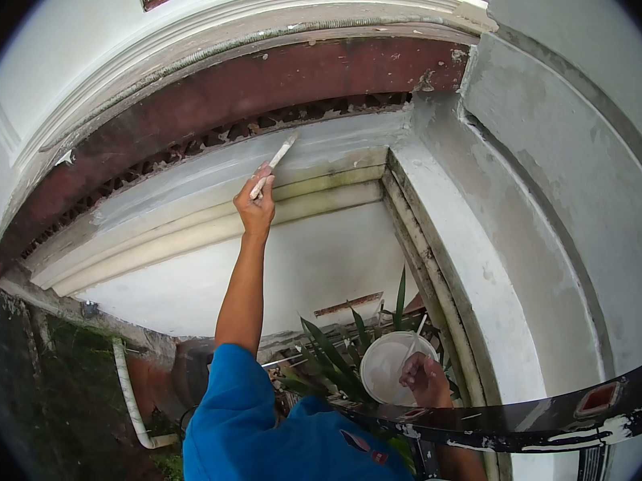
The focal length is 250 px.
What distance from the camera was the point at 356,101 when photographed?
515 millimetres

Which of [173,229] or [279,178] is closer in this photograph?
[279,178]

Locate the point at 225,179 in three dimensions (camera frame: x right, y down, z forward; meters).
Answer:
(-0.241, -0.153, 0.574)

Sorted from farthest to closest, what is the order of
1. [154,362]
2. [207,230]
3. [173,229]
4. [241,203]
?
[154,362]
[207,230]
[173,229]
[241,203]

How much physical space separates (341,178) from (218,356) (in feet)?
1.714

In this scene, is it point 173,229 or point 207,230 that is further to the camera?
point 207,230

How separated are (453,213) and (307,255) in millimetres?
760

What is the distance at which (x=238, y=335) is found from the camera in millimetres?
382

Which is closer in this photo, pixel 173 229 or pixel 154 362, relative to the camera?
pixel 173 229

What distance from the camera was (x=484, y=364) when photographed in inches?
13.16

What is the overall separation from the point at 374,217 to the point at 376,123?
0.434 m

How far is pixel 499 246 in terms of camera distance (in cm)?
38.6

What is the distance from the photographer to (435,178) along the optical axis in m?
0.506

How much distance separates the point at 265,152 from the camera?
1.856 feet

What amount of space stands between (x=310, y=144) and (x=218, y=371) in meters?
0.528

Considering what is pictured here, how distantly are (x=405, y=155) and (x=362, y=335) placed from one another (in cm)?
70.4

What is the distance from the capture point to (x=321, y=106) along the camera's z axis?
1.661 ft

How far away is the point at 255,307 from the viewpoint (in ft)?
1.380

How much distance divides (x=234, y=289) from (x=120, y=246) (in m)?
0.581

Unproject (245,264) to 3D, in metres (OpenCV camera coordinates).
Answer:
(-0.136, 0.042, 0.430)

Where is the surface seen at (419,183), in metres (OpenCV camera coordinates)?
(0.218, -0.128, 0.507)

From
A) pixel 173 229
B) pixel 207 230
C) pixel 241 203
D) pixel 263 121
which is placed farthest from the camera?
pixel 207 230

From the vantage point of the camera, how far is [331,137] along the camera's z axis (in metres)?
0.577
